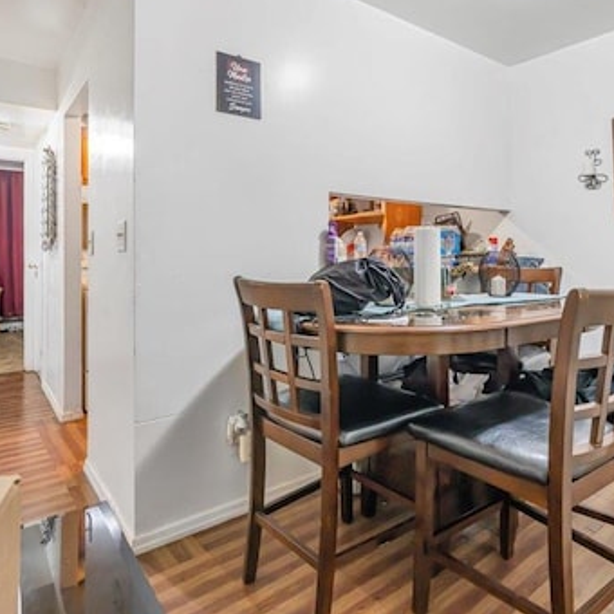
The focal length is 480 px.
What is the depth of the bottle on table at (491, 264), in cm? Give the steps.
Endpoints: (493, 235), (493, 295)
Actual size ≈ 31.1 cm
Size in the image = 295 - 235 = 60 px
Depth = focal length × actual size / size in the image = 480 × 31.1 / 60 = 248.8 cm
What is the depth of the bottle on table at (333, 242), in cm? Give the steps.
Endpoints: (333, 220), (328, 265)
Actual size ≈ 21.1 cm
Size in the image = √((333 - 328)² + (265 - 220)²) = 45 px
Depth = focal length × actual size / size in the image = 480 × 21.1 / 45 = 225.1 cm
